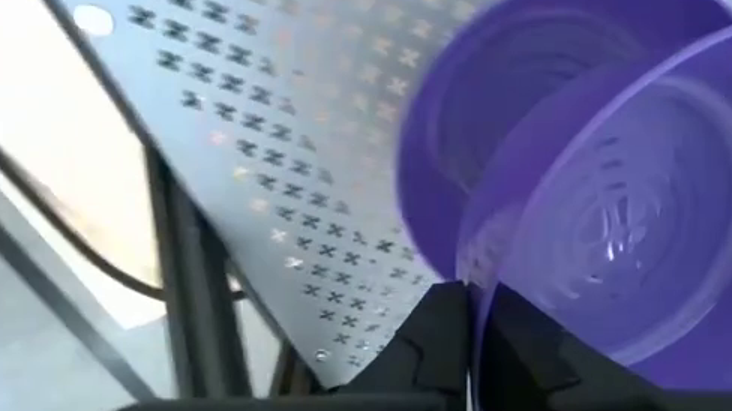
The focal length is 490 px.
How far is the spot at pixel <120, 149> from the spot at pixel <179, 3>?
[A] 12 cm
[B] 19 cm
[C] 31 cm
[B] 19 cm
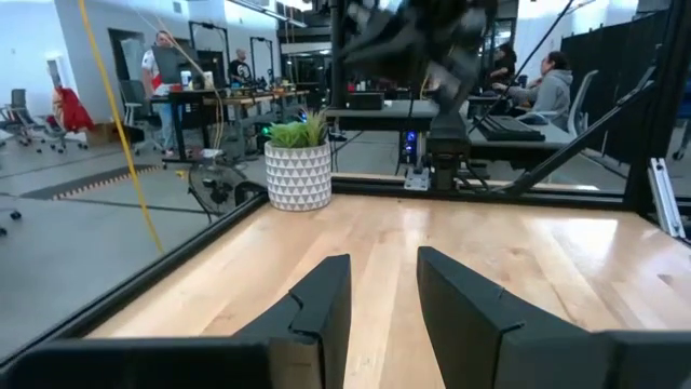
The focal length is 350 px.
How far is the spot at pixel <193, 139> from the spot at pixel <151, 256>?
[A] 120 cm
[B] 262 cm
[B] 262 cm
